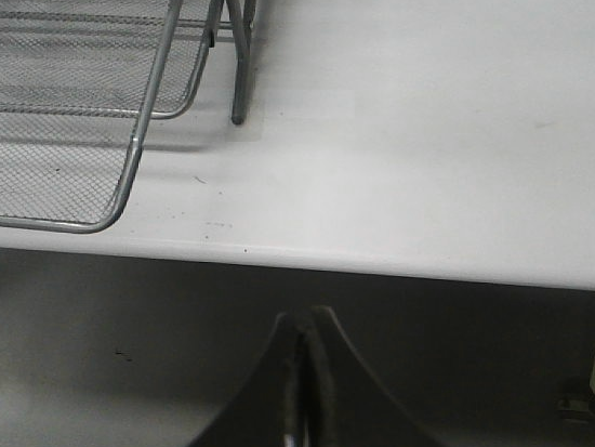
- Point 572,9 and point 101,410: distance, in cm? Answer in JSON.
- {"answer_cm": 105.4}
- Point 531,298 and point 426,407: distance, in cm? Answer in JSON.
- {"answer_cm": 30.5}
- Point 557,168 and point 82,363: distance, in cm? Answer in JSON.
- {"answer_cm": 102.9}
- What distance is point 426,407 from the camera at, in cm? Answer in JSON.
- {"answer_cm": 102.0}
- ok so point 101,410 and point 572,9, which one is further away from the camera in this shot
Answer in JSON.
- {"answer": "point 101,410"}
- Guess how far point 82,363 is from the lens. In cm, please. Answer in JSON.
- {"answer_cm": 113.3}
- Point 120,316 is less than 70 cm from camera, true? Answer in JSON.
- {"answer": false}
